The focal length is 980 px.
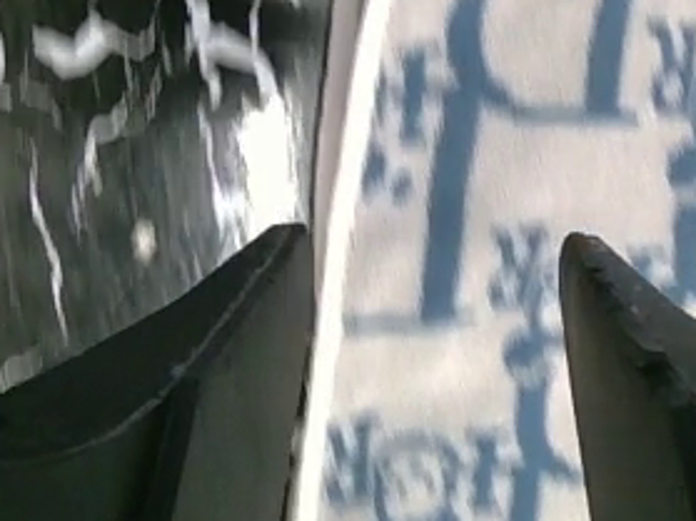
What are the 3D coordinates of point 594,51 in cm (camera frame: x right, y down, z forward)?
(6.2, -5.2, 23.4)

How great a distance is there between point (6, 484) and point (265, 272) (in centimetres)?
7.0

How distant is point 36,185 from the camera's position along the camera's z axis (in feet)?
0.734

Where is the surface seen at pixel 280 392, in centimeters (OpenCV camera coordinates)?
(-0.9, 1.7, 13.5)

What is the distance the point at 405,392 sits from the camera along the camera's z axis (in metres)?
0.264

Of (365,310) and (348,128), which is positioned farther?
(365,310)

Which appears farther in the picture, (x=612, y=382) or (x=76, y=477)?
(x=612, y=382)

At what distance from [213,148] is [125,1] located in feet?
0.128

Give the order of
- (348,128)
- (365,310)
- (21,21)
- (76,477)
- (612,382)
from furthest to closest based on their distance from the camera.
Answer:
(365,310), (348,128), (21,21), (612,382), (76,477)

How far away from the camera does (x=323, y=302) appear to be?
0.814 feet

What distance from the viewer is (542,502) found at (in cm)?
28.6

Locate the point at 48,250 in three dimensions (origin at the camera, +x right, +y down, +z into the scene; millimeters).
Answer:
(-68, -3, 230)

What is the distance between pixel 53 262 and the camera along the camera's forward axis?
9.12 inches

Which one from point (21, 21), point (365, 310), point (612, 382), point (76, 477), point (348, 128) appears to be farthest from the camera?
point (365, 310)

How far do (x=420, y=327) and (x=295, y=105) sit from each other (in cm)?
6.7

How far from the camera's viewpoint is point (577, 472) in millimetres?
286

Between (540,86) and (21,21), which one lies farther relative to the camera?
(540,86)

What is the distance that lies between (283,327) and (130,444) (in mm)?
62

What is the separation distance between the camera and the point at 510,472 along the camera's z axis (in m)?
0.281

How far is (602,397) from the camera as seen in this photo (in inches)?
4.58

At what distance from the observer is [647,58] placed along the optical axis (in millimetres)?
239

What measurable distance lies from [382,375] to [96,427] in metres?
0.186

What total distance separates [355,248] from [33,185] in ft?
0.252
